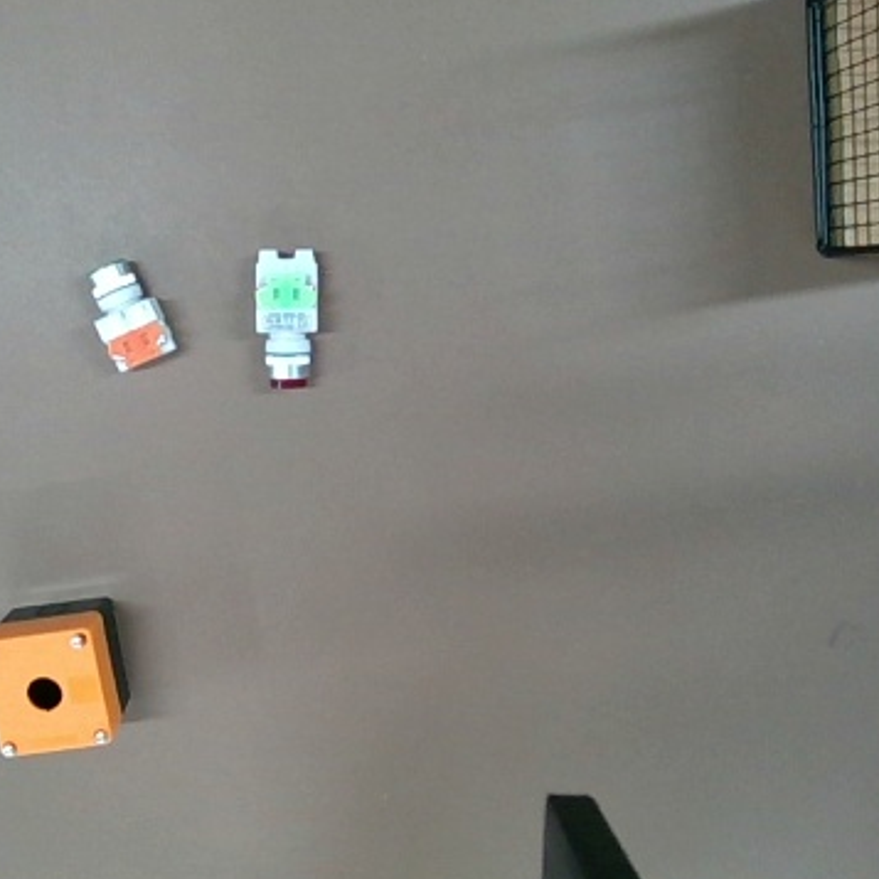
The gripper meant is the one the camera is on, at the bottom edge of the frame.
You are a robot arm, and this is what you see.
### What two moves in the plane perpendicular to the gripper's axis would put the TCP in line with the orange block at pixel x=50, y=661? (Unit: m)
0.156 m to the left and 0.079 m down.

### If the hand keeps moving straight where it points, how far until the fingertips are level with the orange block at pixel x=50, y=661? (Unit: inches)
Roughly 16.1 in.

